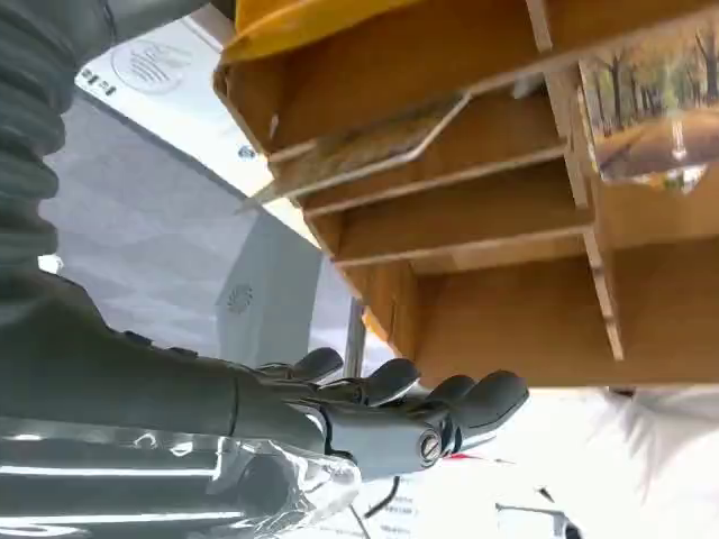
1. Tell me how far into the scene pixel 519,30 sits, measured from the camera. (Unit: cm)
The depth is 14 centimetres.
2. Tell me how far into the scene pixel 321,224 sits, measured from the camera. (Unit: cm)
The depth is 20 centimetres.
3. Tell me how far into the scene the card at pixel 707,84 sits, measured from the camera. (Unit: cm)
The depth is 16 centimetres.
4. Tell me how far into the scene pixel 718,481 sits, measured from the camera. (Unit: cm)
The depth is 62 centimetres.
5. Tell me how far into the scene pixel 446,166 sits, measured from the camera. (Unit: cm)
The depth is 16 centimetres.
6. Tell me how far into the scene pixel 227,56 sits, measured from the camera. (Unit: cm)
The depth is 17 centimetres.
